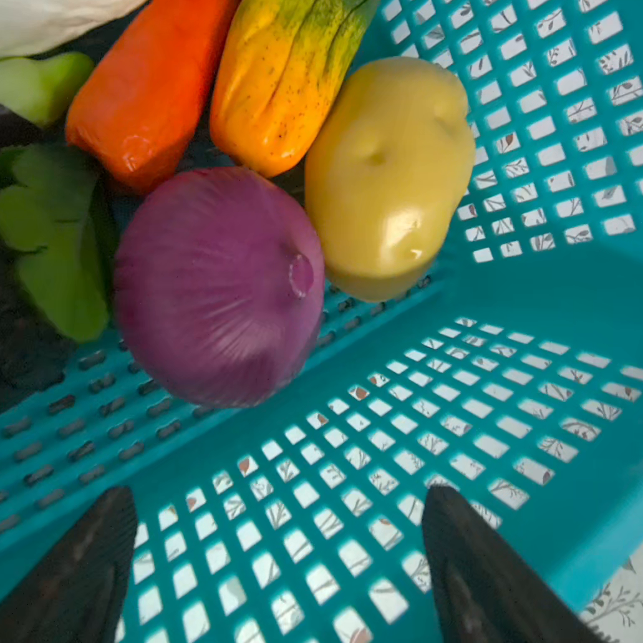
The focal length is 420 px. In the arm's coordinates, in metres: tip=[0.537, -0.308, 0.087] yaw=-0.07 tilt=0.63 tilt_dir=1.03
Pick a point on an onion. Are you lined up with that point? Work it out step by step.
Onion: pixel (220, 289)
Spot straight below the gripper: (211, 421)
Offset right in the image ≈ -0.009 m (as if seen from straight overhead; perspective puts the point's pixel right of the landing spot)
Offset up in the image ≈ 0.047 m
Image right, in the arm's axes = (cos(yaw), sin(yaw)) = (cos(-0.07), sin(-0.07)) = (0.998, -0.070)
Image up, in the arm's axes = (-sin(yaw), cos(yaw)) = (0.070, 0.998)
Move = offset right × image right + offset up × image up = -0.009 × (0.998, -0.070) + 0.047 × (0.070, 0.998) = (-0.006, 0.048) m
Target = tip + move = (0.537, -0.308) + (-0.006, 0.048) = (0.531, -0.260) m
Distance to move = √((-0.006)² + 0.048²) = 0.048 m
Lined up (within 0.02 m)? 0.048 ≥ 0.02, so no
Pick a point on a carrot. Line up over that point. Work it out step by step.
Carrot: pixel (162, 63)
Spot straight below the gripper: (211, 421)
Offset right in the image ≈ -0.024 m
Offset up in the image ≈ 0.112 m
Image right, in the arm's axes = (cos(yaw), sin(yaw)) = (cos(-0.07), sin(-0.07)) = (0.998, -0.070)
Image up, in the arm's axes = (-sin(yaw), cos(yaw)) = (0.070, 0.998)
Move = offset right × image right + offset up × image up = -0.024 × (0.998, -0.070) + 0.112 × (0.070, 0.998) = (-0.016, 0.113) m
Target = tip + move = (0.537, -0.308) + (-0.016, 0.113) = (0.521, -0.195) m
Distance to move = √((-0.016)² + 0.113²) = 0.114 m
Lined up before the move (within 0.02 m)? 0.114 ≥ 0.02, so no
